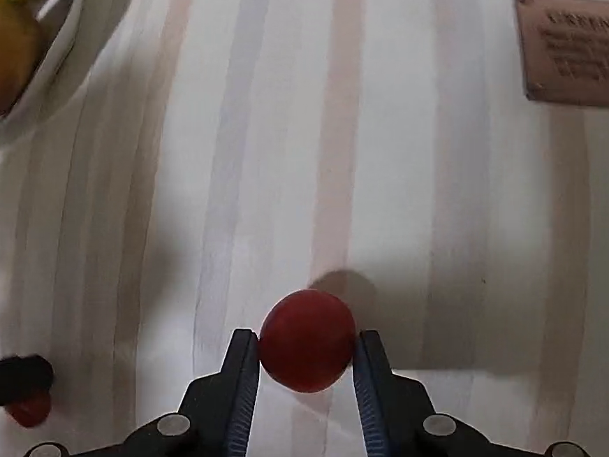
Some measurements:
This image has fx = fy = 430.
1. If the small card at pixel (588, 53) tows the fruit at pixel (309, 333) behind it, which way is the pair heading in the image, left or right?
right
2. Rejecting the object shown higher in the frame, which of the fruit at pixel (309, 333) or the small card at pixel (588, 53) would be chosen?
the fruit
3. If a horizontal line sweeps up the photo from its bottom edge, which would it touch first, the small card at pixel (588, 53) or the fruit at pixel (309, 333)?
the fruit
